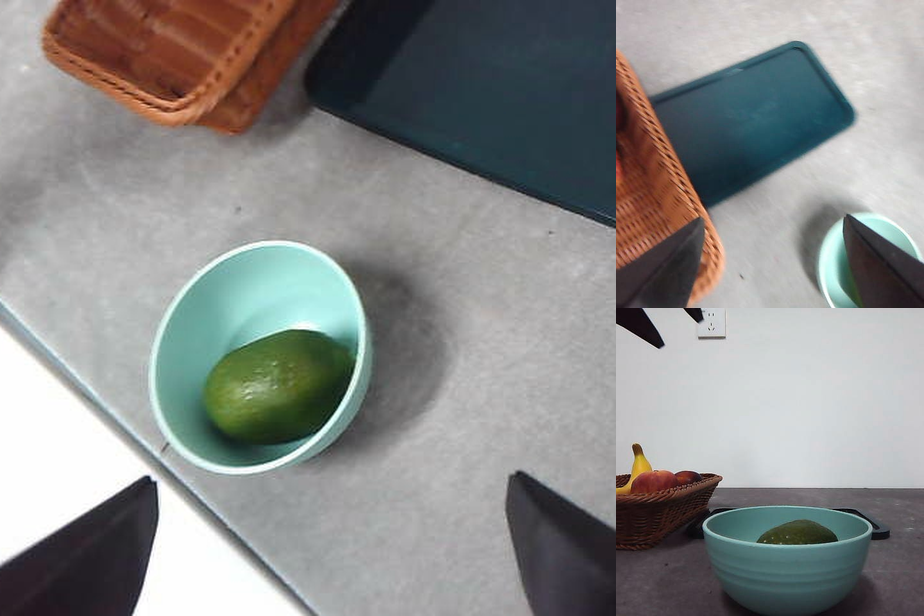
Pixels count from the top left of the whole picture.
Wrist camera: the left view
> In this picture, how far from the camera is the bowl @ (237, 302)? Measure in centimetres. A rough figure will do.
36
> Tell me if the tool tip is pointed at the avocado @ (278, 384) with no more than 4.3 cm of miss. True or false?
false
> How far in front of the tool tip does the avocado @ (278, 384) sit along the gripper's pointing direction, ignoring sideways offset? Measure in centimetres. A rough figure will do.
18
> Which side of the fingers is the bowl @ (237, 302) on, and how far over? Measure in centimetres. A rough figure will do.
left 5
